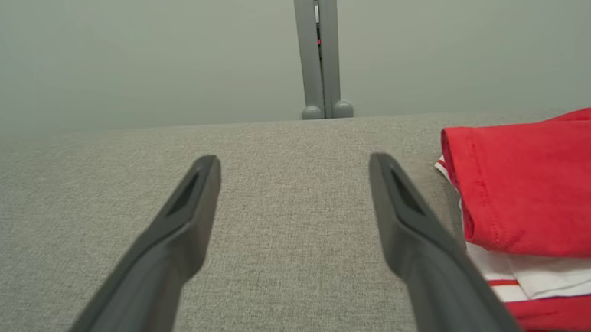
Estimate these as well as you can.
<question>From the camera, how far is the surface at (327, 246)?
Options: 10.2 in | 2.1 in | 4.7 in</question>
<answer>10.2 in</answer>
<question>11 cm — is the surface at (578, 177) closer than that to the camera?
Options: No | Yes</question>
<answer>No</answer>
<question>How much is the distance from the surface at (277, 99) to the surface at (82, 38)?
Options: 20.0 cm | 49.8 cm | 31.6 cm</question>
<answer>31.6 cm</answer>
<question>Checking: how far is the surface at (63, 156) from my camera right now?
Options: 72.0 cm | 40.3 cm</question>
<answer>40.3 cm</answer>
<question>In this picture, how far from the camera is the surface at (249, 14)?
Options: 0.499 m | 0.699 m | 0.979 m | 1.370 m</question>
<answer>0.499 m</answer>
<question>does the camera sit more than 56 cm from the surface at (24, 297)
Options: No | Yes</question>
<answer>No</answer>
